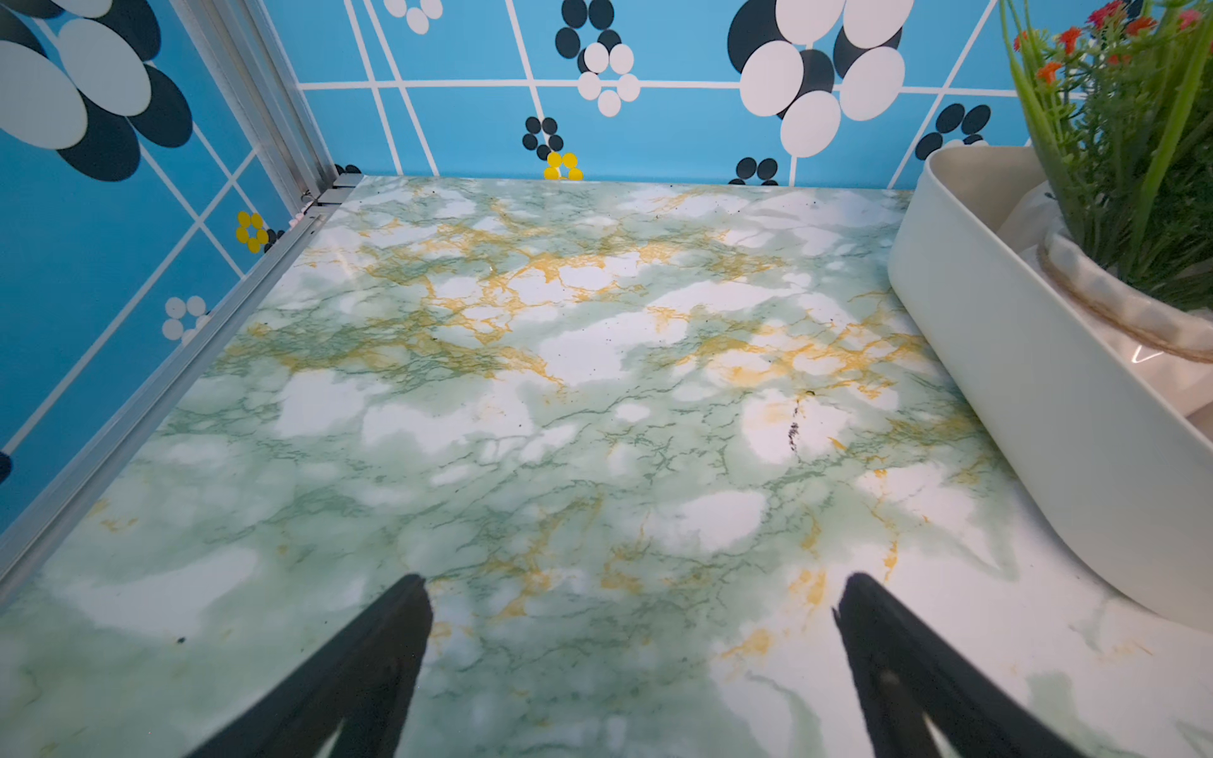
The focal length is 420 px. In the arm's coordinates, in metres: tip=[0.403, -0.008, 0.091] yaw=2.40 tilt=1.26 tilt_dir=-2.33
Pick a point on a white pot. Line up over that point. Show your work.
White pot: at (1109, 459)
Going straight down, the gripper lands at: (617, 678)
Gap right in the image ≈ 0.184 m
Gap up in the image ≈ 0.055 m
Image right, in the arm's axes = (cos(yaw), sin(yaw)) = (cos(2.40), sin(2.40)) = (-0.737, 0.675)
Image up, in the arm's axes = (-sin(yaw), cos(yaw)) = (-0.675, -0.737)
Move = gap right * image right + gap up * image up = 0.184 * (-0.737, 0.675) + 0.055 * (-0.675, -0.737) = (-0.173, 0.084) m
New position = tip + move = (0.403, -0.008) + (-0.173, 0.084) = (0.230, 0.076) m
Distance to move = sqrt((-0.173)^2 + 0.084^2) = 0.192 m
Lined up before the move (within 0.02 m)? 0.192 >= 0.02, so no
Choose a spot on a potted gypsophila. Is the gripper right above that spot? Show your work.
Potted gypsophila: at (1050, 256)
Going straight down, the gripper lands at: (617, 678)
Gap right in the image ≈ 0.199 m
Gap up in the image ≈ 0.139 m
Image right, in the arm's axes = (cos(yaw), sin(yaw)) = (cos(2.40), sin(2.40)) = (-0.737, 0.675)
Image up, in the arm's axes = (-sin(yaw), cos(yaw)) = (-0.675, -0.737)
Move = gap right * image right + gap up * image up = 0.199 * (-0.737, 0.675) + 0.139 * (-0.675, -0.737) = (-0.240, 0.032) m
New position = tip + move = (0.403, -0.008) + (-0.240, 0.032) = (0.163, 0.024) m
Distance to move = sqrt((-0.240)^2 + 0.032^2) = 0.242 m
Lined up (within 0.02 m)? 0.242 >= 0.02, so no
